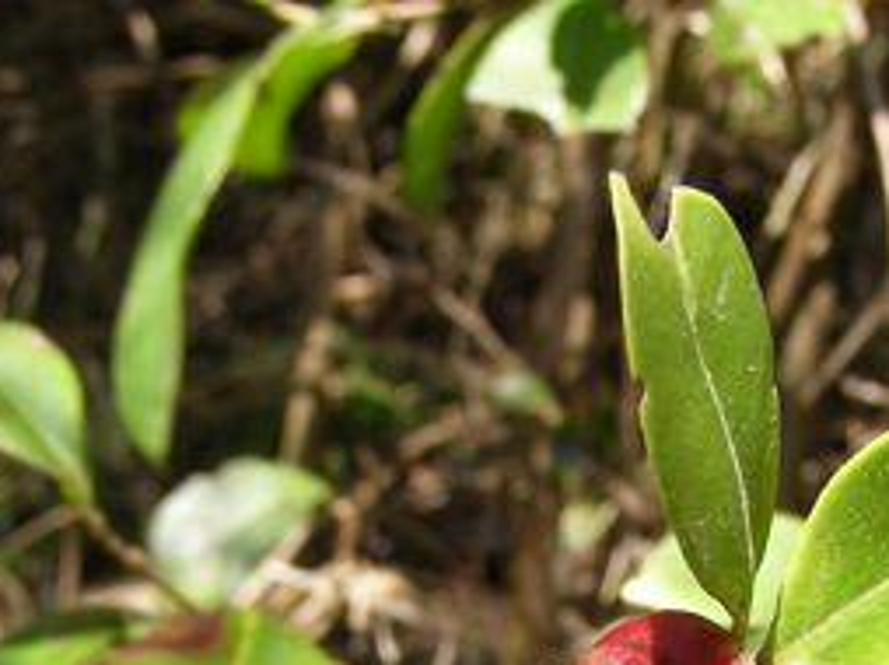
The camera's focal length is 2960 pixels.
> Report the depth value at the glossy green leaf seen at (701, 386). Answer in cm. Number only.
29.2
